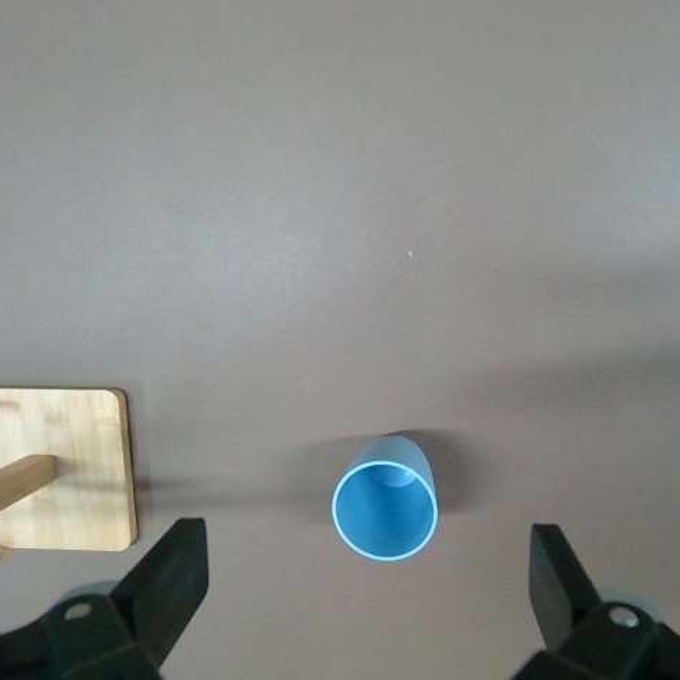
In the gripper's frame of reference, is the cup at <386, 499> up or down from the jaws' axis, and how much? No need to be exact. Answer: Move 10 centimeters down.
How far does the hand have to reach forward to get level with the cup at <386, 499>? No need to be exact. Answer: 32 centimeters from the fingertips.
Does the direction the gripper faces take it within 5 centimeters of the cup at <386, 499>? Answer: nope
